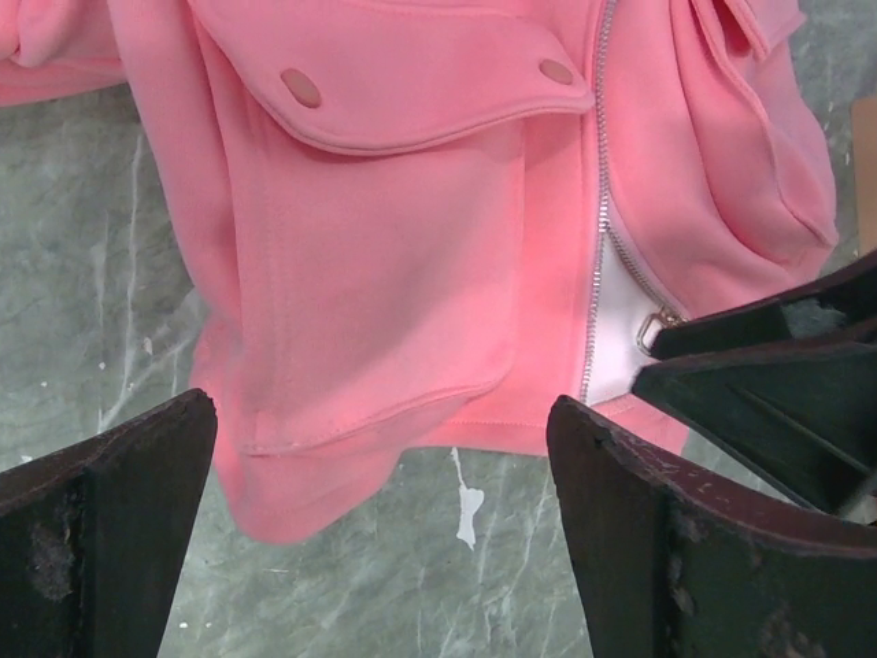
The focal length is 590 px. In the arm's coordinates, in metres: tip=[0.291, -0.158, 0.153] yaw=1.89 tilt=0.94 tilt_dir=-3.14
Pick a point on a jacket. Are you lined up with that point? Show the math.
Jacket: pixel (487, 184)
Spot straight below the gripper: (315, 379)
Gap right in the image ~ 0.083 m
Gap up in the image ~ 0.082 m
Image right, in the arm's axes = (cos(yaw), sin(yaw)) = (cos(1.89), sin(1.89)) = (-0.314, 0.949)
Image up, in the arm's axes = (-sin(yaw), cos(yaw)) = (-0.949, -0.314)
Move = gap right * image right + gap up * image up = 0.083 * (-0.314, 0.949) + 0.082 * (-0.949, -0.314) = (-0.104, 0.053) m
Goal = tip + move = (0.291, -0.158) + (-0.104, 0.053) = (0.187, -0.105) m
Distance to move = sqrt((-0.104)**2 + 0.053**2) = 0.117 m
Lined up (within 0.02 m)? 0.117 >= 0.02, so no
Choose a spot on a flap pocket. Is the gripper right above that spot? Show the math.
Flap pocket: pixel (381, 78)
Spot straight below the gripper: (315, 379)
Gap right in the image ~ 0.027 m
Gap up in the image ~ 0.114 m
Image right, in the arm's axes = (cos(yaw), sin(yaw)) = (cos(1.89), sin(1.89)) = (-0.314, 0.949)
Image up, in the arm's axes = (-sin(yaw), cos(yaw)) = (-0.949, -0.314)
Move = gap right * image right + gap up * image up = 0.027 * (-0.314, 0.949) + 0.114 * (-0.949, -0.314) = (-0.117, -0.010) m
Goal = tip + move = (0.291, -0.158) + (-0.117, -0.010) = (0.174, -0.168) m
Distance to move = sqrt((-0.117)**2 + (-0.010)**2) = 0.117 m
Lined up (within 0.02 m)? 0.117 >= 0.02, so no
